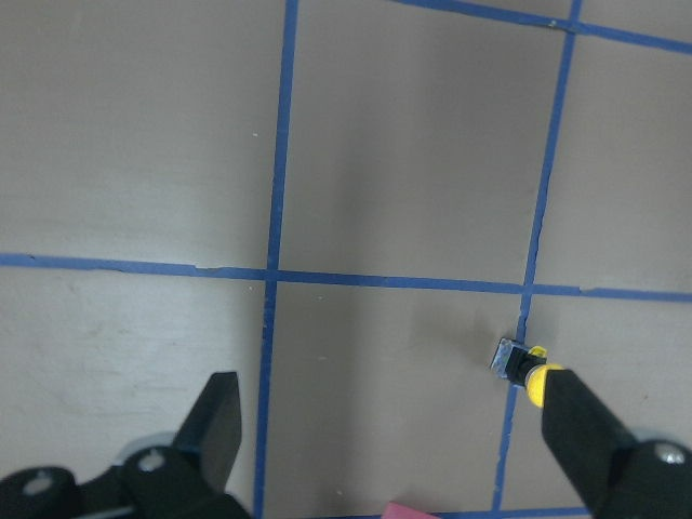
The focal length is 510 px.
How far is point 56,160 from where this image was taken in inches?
15.40

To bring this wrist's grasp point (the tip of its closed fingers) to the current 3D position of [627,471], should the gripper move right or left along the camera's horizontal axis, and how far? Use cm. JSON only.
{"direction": "right", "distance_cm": 4.0}

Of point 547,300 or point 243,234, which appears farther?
point 547,300

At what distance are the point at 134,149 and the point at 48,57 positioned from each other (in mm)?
88

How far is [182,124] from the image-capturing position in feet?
1.318

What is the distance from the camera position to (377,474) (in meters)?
0.488

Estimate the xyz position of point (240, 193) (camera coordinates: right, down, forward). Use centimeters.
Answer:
(-9.5, -5.4, 41.9)

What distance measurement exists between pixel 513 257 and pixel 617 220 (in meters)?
0.111

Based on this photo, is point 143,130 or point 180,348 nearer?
point 143,130

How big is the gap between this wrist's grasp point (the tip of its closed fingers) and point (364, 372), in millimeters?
316

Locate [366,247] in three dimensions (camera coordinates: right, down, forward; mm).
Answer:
(10, -10, 446)

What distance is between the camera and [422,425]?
48.7cm

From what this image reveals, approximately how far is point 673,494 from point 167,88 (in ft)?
1.337

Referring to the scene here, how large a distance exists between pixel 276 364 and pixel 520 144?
29.4 centimetres

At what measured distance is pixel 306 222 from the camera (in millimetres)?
433

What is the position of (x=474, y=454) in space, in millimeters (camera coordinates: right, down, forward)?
(119, 196, 503)

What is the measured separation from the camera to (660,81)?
0.464 metres

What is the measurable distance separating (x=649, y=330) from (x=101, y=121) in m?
0.541

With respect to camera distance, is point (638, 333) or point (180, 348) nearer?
point (180, 348)

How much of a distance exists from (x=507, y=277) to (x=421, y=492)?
0.751 ft

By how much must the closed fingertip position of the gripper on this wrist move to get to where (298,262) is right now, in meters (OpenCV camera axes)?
(-0.060, -0.035, 0.279)

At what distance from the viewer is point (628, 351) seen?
512mm

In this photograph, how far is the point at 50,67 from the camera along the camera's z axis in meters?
0.378

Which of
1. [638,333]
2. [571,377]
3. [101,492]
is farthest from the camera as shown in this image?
[638,333]

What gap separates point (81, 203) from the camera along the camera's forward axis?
0.400 meters

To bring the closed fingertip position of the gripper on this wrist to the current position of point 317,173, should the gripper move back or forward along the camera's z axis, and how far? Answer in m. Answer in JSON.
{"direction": "forward", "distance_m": 0.268}

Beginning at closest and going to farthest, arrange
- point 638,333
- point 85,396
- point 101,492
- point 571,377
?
point 101,492
point 571,377
point 85,396
point 638,333
